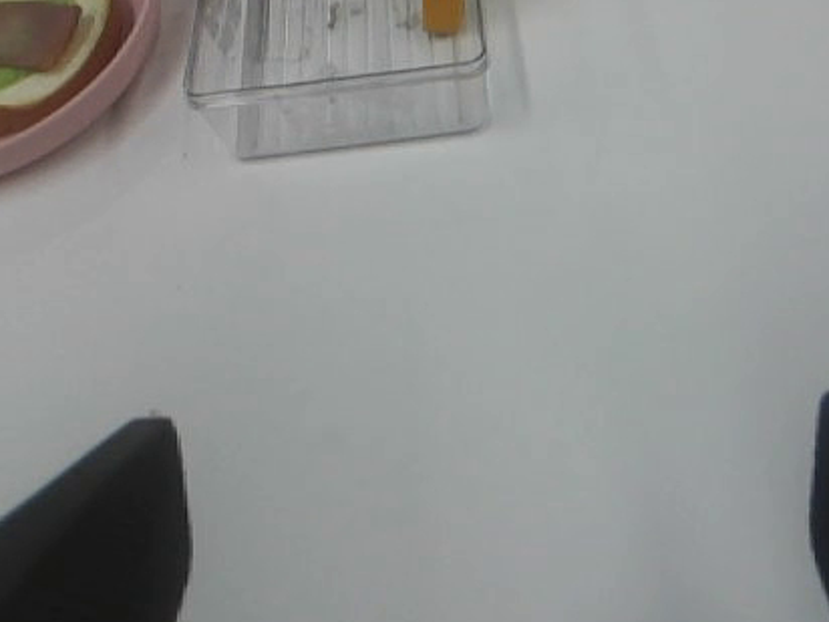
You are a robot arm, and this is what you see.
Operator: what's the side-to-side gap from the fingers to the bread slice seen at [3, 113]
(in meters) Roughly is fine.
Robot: It comes to 0.22 m to the left.
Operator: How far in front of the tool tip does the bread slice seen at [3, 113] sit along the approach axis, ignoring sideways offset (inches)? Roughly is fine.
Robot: Approximately 14 in.
